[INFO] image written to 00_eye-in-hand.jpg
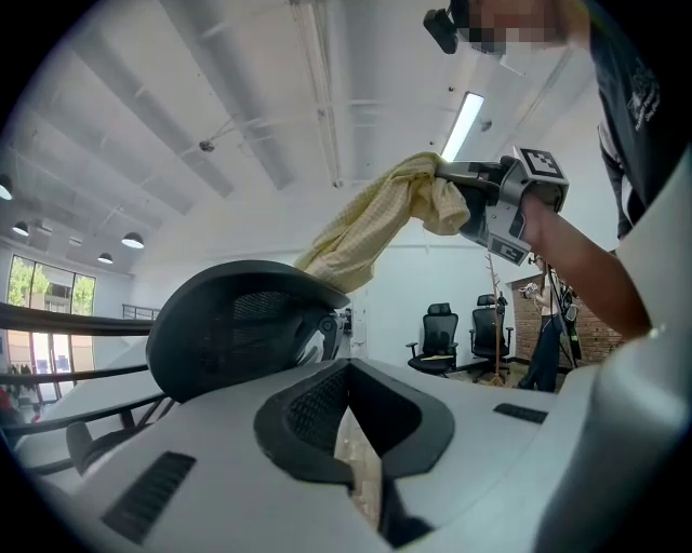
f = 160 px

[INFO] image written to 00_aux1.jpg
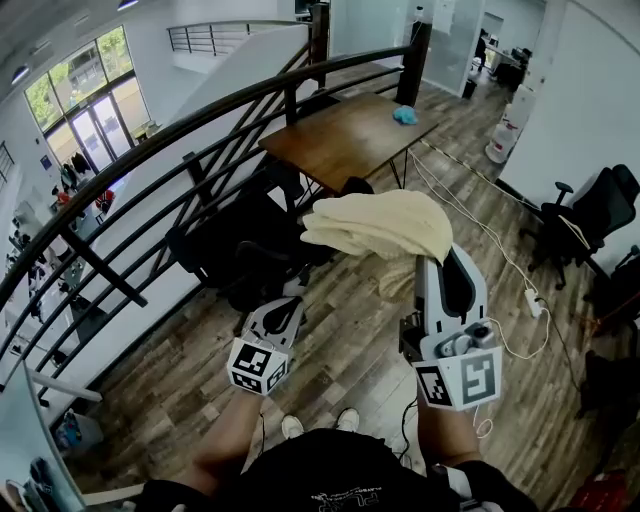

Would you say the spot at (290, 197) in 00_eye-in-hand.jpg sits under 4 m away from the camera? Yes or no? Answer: Yes
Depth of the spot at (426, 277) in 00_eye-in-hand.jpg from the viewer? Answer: 2.61 m
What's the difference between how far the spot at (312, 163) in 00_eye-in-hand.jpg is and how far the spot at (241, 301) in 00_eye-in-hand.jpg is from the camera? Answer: 2.39 m
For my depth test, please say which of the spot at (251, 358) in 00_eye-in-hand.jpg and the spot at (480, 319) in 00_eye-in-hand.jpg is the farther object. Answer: The spot at (480, 319) in 00_eye-in-hand.jpg
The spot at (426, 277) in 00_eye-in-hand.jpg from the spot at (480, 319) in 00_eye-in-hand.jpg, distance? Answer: 1.10 m
